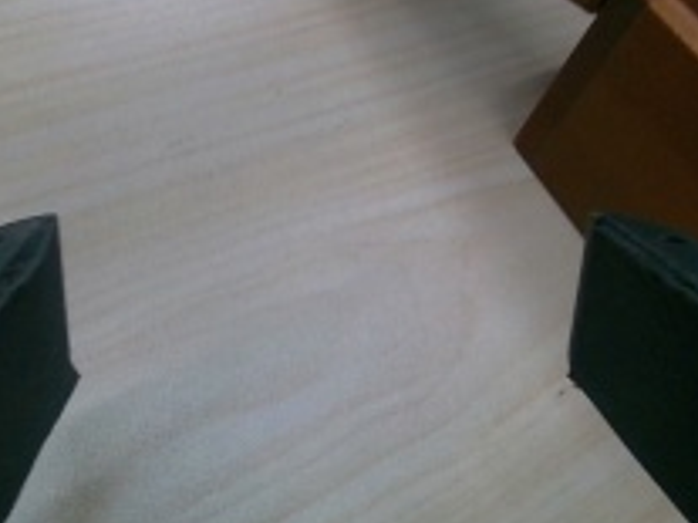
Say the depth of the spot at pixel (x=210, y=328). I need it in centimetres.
14.4 centimetres
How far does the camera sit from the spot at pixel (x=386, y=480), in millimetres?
139 millimetres
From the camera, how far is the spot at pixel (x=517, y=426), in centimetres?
15.0 centimetres
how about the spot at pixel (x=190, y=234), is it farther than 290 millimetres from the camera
no
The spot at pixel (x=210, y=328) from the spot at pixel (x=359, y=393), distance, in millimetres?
32 millimetres
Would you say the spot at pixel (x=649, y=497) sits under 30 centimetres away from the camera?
yes
